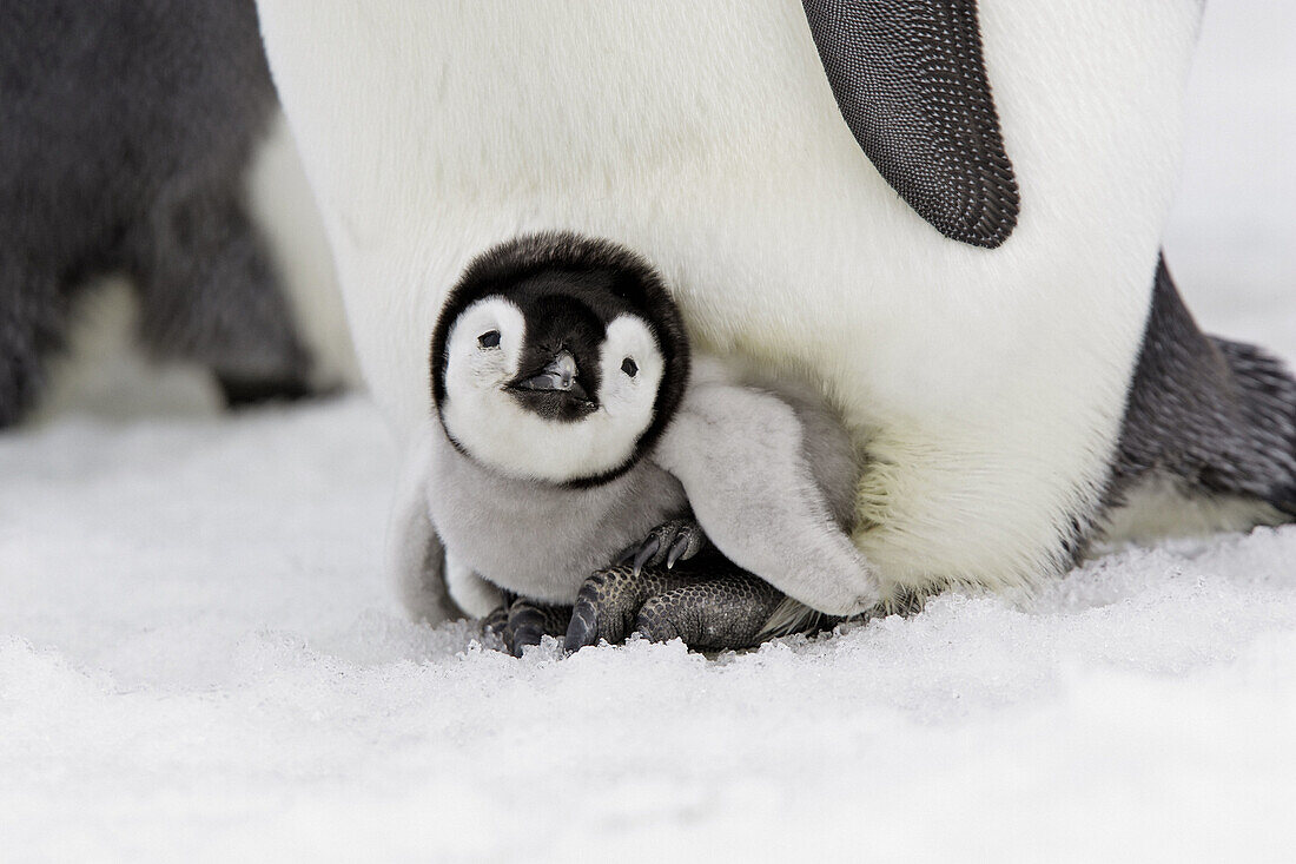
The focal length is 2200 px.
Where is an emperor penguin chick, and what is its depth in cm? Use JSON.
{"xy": [623, 460], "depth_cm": 90.6}
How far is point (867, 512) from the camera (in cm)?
96.0
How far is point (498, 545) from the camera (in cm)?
92.4
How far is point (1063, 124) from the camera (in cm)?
92.6
